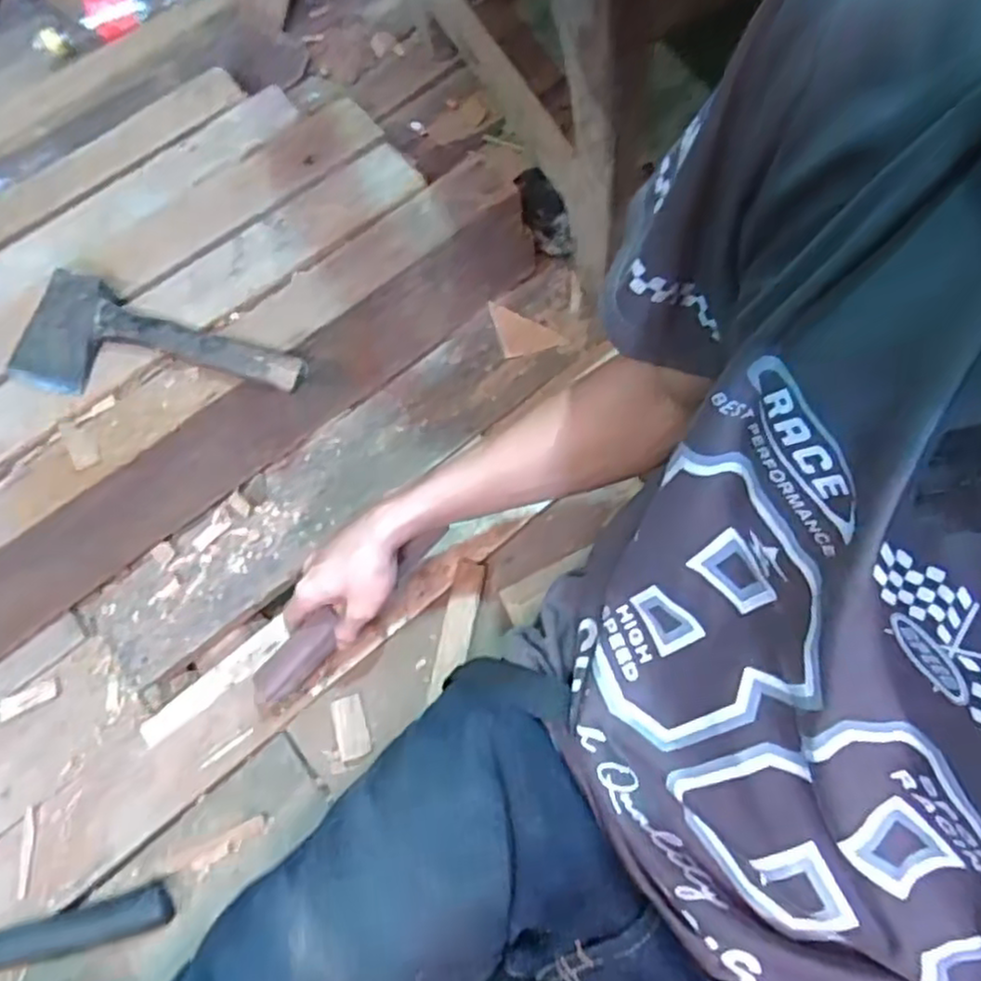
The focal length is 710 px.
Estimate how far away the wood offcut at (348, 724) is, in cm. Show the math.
Endpoints: (343, 696), (358, 760)
True size ≈ 5.9 cm
Apparent size = √((358 − 343)² + (760 − 696)²) = 66 px
Depth = focal length × true size ÷ apparent size = 710 × 5.9 ÷ 66 = 63.5 cm
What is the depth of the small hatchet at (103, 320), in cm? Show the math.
Endpoints: (43, 292), (293, 390)
True size ≈ 24.0 cm
Apparent size = √((293 − 43)² + (390 − 292)²) = 269 px
Depth = focal length × true size ÷ apparent size = 710 × 24.0 ÷ 269 = 63.3 cm
